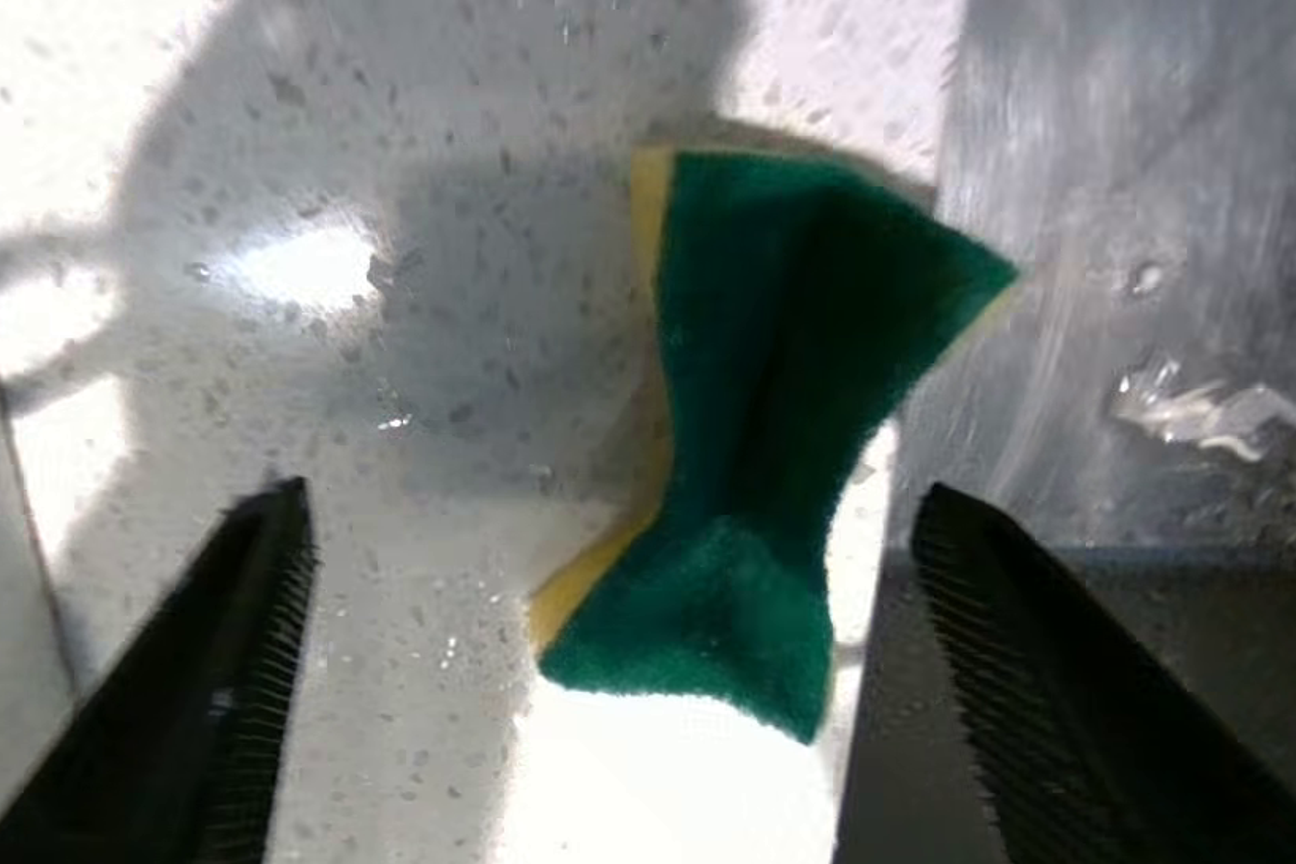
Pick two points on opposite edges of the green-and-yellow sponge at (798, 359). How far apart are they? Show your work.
Real size ≈ 9.3 cm
Endpoints: (696, 695), (857, 171)
Apparent size = √((857 - 696)² + (695 - 171)²) = 548 px
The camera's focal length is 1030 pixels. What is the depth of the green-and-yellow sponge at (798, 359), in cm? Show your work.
Distance from the camera = focal length · real size / apparent size = 1030 · 9.3 / 548 = 17.5 cm
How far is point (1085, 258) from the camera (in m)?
0.375
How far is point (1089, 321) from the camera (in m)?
0.385
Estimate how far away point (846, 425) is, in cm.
15.3
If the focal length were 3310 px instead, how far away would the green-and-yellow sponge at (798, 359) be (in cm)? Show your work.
Distance from the camera = focal length · real size / apparent size = 3310 · 9.3 / 548 = 56.2 cm
